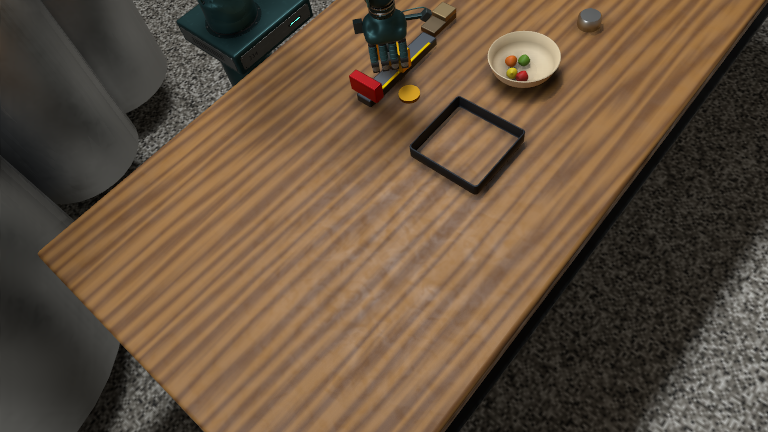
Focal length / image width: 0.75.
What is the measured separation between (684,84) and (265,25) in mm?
1167

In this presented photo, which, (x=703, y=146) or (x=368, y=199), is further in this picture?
(x=703, y=146)

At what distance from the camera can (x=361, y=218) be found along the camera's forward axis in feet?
4.362

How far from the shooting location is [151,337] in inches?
48.72

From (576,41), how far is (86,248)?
4.401ft

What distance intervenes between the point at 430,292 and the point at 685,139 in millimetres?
1629

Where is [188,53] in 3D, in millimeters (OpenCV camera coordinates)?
(-985, -818, 2914)

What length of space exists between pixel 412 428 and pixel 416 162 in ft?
2.007

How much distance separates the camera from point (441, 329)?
117.3cm

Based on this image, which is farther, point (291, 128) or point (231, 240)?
point (291, 128)

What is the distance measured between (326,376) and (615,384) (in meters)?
1.144

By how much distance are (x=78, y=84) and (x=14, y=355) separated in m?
0.970

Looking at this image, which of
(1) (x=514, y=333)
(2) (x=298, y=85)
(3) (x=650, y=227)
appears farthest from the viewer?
(3) (x=650, y=227)

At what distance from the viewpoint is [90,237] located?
139.0 cm

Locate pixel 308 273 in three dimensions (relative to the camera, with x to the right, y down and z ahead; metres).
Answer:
(-0.166, 0.126, 1.273)

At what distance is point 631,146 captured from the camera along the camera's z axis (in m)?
1.346

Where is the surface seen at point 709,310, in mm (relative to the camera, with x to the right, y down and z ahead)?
(1100, 319, 1956)

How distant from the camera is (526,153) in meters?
1.369

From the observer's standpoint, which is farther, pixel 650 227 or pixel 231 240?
pixel 650 227

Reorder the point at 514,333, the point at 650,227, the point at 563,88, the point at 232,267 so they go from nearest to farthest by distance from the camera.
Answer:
1. the point at 514,333
2. the point at 232,267
3. the point at 563,88
4. the point at 650,227

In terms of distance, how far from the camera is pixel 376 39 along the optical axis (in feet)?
4.228

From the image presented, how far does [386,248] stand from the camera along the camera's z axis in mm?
1282

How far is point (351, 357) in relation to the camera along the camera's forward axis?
116.5cm
